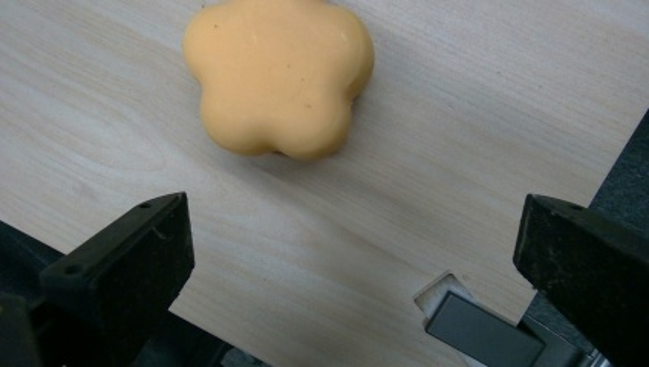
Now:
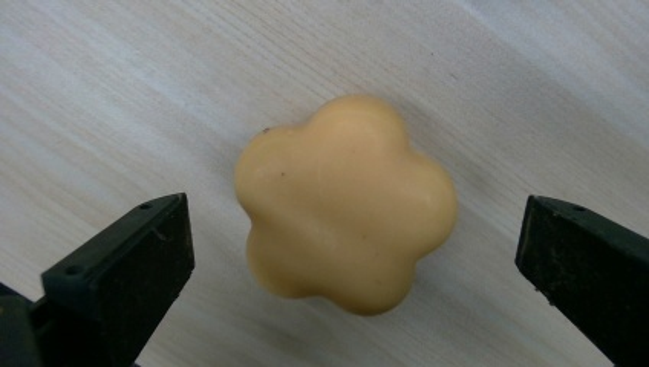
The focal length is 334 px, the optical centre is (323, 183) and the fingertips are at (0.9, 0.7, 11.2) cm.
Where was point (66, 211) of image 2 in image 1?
[64, 148]
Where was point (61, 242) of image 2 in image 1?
[64, 178]
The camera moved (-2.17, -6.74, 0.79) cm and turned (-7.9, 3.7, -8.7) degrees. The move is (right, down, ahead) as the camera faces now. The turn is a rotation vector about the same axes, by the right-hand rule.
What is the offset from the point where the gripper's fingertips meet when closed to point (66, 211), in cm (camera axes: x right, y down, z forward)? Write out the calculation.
Same point in image 1: (64, 148)
Lens distortion: small
Corrected for the turn = (64, 148) rotated by (7.9, -3.7, 8.7) degrees = (31, 53)
Disparity in y = 53 - 211 = -158 px
Pixels from centre = 53 - 183 = -130 px
Depth = (focal length * move down - pixels from centre * move ahead) / disparity = (334 * (-6.74) - (-130) * 0.79) / (-158) = (-2251.16 - (-102.7)) / (-158) = -2148.46 / (-158) = 13.6 cm
Right of the camera = (x - centre x) * depth / focal length = (66 - 323) * 13.6 / 334 = -10.5 cm
Down from the camera = (y - centre y) * depth / focal length = (211 - 183) * 13.6 / 334 = 1.1 cm
Offset = (right, down, depth) - fingertips = (-10.5, 1.1, 13.6) - (0.9, 0.7, 11.2) = (-11.4, 0.4, 2.4) cm
Between the fingers? no
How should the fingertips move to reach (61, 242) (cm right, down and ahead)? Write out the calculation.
Same point in image 1: (64, 178)
Lens distortion: small
Corrected for the turn = (64, 178) rotated by (7.9, -3.7, 8.7) degrees = (29, 86)
Disparity in y = 86 - 242 = -156 px
Pixels from centre = 86 - 183 = -97 px
Depth = (focal length * move down - pixels from centre * move ahead) / disparity = (334 * (-6.74) - (-97) * 0.79) / (-156) = (-2251.16 - (-76.63)) / (-156) = -2174.53 / (-156) = 13.9 cm
Right of the camera = (x - centre x) * depth / focal length = (61 - 323) * 13.9 / 334 = -10.9 cm
Down from the camera = (y - centre y) * depth / focal length = (242 - 183) * 13.9 / 334 = 2.5 cm
Offset = (right, down, depth) - fingertips = (-10.9, 2.5, 13.9) - (0.9, 0.7, 11.2) = (-11.8, 1.8, 2.7) cm
Between the fingers? no
